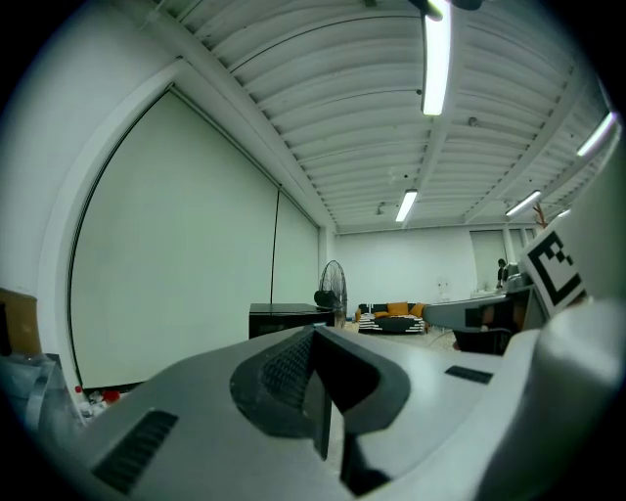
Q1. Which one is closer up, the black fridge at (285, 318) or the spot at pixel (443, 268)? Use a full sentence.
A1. Looking at the black fridge at (285, 318) and the spot at pixel (443, 268), what sits nearer the lens is the black fridge at (285, 318).

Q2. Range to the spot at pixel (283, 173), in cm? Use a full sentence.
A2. The z-distance from the camera to the spot at pixel (283, 173) is 191 cm.

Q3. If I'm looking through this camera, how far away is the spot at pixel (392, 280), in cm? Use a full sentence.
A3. In this image, the depth of the spot at pixel (392, 280) is roughly 367 cm.

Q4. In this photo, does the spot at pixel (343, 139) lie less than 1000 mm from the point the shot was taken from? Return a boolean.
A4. False

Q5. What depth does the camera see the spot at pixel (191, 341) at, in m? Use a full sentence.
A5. From the lens, the spot at pixel (191, 341) is about 0.79 m away.

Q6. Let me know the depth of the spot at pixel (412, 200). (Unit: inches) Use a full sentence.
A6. The z-distance from the camera to the spot at pixel (412, 200) is 83 in.

